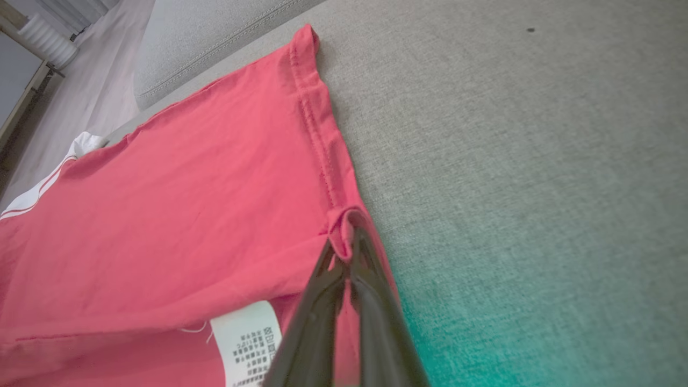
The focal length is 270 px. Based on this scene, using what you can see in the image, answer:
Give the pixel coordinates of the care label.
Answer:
[246, 344]

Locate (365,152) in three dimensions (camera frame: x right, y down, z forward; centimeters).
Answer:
(1.2, -3.4, 14.3)

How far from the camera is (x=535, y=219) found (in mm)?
105

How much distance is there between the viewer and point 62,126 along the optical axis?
1.574 m

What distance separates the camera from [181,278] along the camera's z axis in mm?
144

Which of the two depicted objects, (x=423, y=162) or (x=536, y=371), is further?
(x=423, y=162)

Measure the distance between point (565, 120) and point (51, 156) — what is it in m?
2.213

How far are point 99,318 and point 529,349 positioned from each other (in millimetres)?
211

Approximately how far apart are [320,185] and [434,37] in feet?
0.407

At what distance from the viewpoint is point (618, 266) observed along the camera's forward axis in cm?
9.1

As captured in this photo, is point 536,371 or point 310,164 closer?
point 536,371

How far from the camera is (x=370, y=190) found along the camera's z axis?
13.3 cm

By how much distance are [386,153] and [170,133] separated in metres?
0.189

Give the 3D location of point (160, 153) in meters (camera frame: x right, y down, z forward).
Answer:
(-0.147, -0.049, 0.209)

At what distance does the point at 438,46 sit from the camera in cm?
16.0

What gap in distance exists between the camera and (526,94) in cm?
12.8

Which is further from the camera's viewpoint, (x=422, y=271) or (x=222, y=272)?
(x=222, y=272)

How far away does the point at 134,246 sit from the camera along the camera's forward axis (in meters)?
0.169
